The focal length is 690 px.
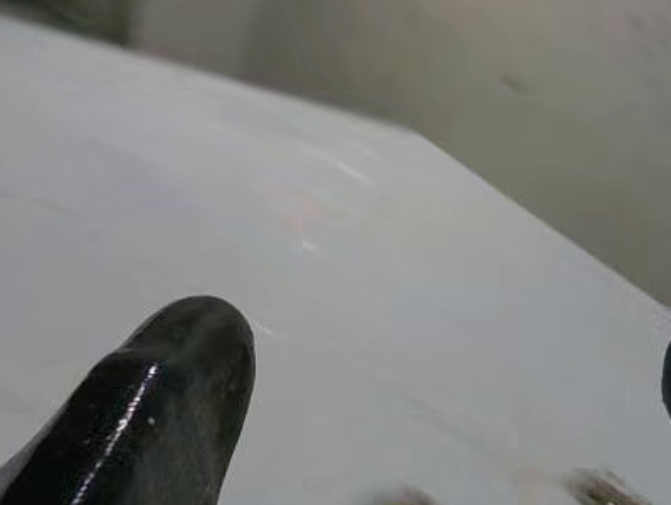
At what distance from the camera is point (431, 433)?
27.8 cm

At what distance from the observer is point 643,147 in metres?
0.926

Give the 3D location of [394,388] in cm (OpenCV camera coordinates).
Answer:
(2.7, 6.1, 30.2)

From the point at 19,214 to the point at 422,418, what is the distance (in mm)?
212

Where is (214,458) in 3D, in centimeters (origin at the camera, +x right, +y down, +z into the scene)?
(-1.5, 2.6, 8.8)

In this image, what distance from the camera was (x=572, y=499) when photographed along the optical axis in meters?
0.265

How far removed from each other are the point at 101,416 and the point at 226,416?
2.5cm

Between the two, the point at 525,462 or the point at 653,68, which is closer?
the point at 525,462

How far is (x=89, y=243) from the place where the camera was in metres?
0.338

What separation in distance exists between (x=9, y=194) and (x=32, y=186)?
0.071 ft

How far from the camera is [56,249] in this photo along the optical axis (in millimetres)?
320

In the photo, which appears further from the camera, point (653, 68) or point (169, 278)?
point (653, 68)

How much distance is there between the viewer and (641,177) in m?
0.923

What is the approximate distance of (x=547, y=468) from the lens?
281 mm

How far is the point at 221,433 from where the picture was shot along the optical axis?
0.298 feet

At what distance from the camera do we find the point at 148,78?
28.30 inches

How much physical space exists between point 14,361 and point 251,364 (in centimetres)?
16.6

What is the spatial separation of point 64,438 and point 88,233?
0.297 metres

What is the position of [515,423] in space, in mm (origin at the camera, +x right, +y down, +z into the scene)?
(84, 80, 308)
